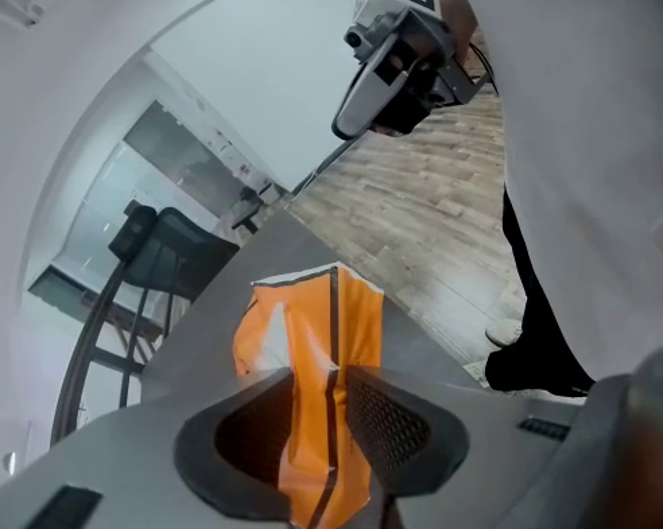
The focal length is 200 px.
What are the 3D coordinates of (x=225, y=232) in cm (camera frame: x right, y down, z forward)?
(-172.6, -54.1, 306.7)

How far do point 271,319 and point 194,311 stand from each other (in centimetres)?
53.1

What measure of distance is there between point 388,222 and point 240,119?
1.67 meters

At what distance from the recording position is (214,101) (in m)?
1.38

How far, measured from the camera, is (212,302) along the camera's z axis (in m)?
0.46

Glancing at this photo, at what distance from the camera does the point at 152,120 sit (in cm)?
214.0

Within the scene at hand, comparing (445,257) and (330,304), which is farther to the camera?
(445,257)

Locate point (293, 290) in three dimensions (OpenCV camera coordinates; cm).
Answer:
(-2.3, 1.5, 11.8)

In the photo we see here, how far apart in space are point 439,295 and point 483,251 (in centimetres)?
32.0

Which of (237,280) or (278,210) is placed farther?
(278,210)

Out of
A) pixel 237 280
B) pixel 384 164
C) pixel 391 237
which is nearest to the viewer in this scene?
pixel 237 280

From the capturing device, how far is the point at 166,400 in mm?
359

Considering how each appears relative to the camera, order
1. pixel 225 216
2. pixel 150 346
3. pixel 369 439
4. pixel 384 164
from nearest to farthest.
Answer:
pixel 369 439 → pixel 384 164 → pixel 150 346 → pixel 225 216

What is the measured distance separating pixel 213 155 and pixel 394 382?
4016 mm

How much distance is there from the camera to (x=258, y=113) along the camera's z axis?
163.2cm

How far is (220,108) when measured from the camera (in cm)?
143.9

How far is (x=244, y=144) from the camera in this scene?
188.9 cm

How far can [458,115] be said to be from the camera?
1.52 metres

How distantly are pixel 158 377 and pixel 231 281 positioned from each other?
400mm

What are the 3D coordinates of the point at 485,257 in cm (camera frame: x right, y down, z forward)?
(75.8, -3.7, 87.5)

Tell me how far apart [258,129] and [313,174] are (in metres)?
0.78

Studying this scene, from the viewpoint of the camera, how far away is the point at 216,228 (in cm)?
347.1

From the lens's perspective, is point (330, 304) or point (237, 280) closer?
point (330, 304)
